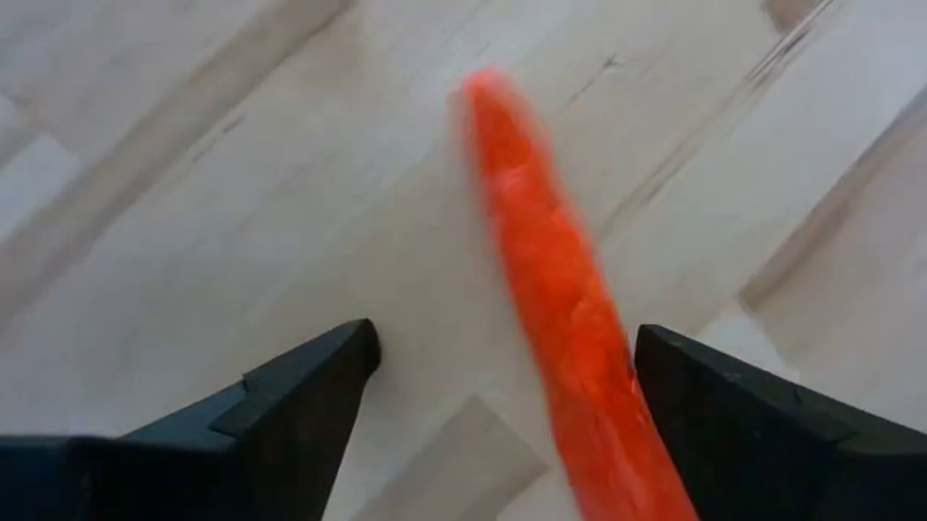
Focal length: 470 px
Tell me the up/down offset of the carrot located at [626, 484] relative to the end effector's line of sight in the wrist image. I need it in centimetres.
down: 2.9 centimetres

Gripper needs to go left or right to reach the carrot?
right

